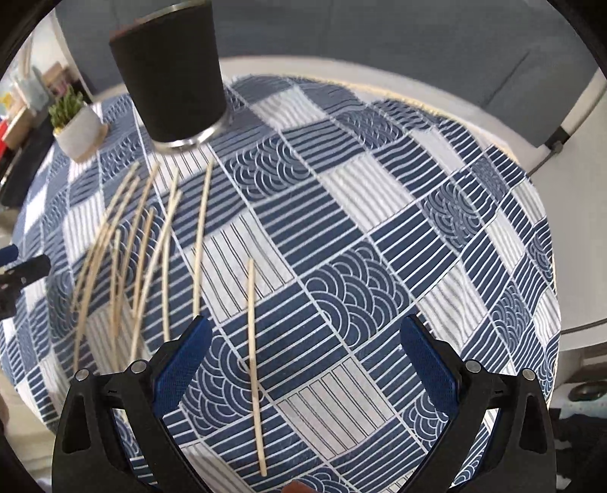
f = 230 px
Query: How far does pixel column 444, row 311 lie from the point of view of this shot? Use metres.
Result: ~0.186 metres
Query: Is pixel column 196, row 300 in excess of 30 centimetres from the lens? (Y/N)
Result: N
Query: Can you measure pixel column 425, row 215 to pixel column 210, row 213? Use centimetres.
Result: ~21.4 centimetres
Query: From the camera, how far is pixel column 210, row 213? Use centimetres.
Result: ~20.3 centimetres
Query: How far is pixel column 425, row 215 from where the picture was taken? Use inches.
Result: ~8.6 inches
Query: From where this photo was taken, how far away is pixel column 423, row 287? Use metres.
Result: ~0.193 metres
